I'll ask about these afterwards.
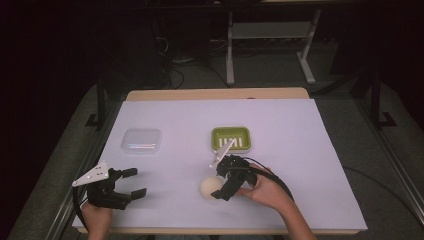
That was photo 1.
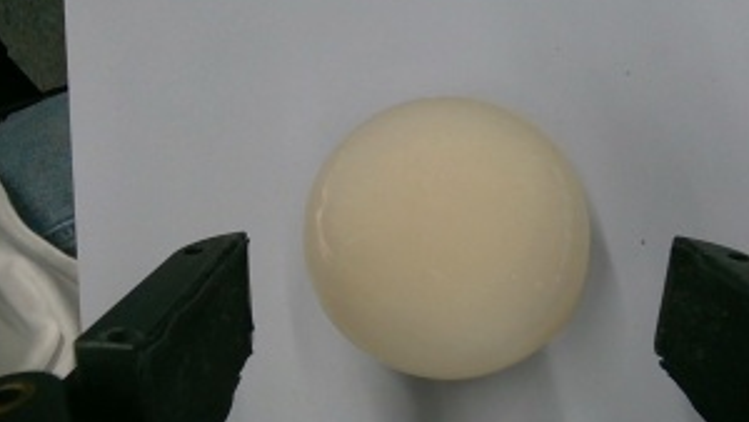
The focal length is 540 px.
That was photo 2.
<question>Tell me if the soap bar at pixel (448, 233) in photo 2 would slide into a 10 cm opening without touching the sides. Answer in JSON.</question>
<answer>{"value": true}</answer>
